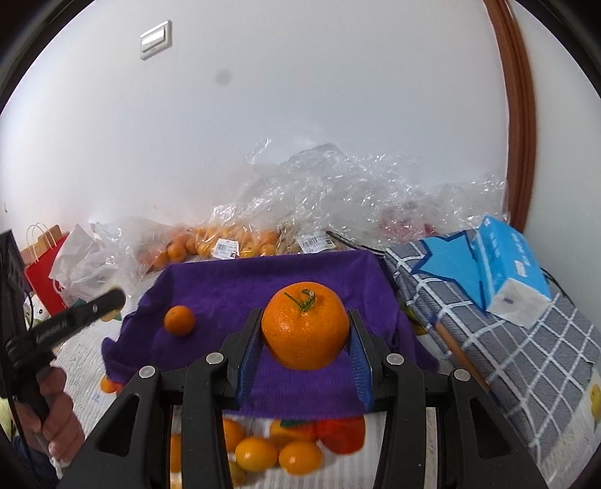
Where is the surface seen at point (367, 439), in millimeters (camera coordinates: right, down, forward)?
(53, 155, 145)

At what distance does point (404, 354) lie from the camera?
182mm

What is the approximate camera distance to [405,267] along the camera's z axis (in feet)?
0.841

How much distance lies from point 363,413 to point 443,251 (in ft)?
0.772

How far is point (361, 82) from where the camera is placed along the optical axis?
13.05 inches

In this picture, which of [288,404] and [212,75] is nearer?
[288,404]

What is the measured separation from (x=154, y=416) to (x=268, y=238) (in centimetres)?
36.0

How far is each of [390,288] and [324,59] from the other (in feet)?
1.341

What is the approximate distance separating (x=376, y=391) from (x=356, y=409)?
0.129 m

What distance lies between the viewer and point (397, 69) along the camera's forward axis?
1.006 feet

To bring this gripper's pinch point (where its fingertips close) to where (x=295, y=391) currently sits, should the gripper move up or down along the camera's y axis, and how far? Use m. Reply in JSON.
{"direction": "down", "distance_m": 0.071}

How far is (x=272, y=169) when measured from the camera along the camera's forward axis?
0.419m

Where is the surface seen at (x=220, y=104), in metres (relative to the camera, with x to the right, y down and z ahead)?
(-0.166, -0.299, 0.362)

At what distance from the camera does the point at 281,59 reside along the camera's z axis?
0.314 metres

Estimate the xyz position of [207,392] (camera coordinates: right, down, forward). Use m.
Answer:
(-0.030, 0.041, 0.057)

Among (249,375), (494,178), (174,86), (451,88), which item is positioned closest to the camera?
(249,375)

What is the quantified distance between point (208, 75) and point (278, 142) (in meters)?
0.215

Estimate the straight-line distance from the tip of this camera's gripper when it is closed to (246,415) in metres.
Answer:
0.127

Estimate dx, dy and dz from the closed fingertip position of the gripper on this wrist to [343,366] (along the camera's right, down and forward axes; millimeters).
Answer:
(38, 73, 79)

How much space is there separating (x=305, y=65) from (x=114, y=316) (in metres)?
0.566

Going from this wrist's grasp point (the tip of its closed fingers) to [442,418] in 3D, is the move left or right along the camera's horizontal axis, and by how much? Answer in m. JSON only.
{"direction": "right", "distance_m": 0.046}

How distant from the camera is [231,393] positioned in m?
0.063

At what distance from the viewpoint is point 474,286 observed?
236 millimetres

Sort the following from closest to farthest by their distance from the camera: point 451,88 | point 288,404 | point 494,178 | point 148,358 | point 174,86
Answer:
point 288,404, point 148,358, point 451,88, point 174,86, point 494,178

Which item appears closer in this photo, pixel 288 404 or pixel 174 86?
pixel 288 404

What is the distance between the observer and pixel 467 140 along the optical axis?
35.7 centimetres
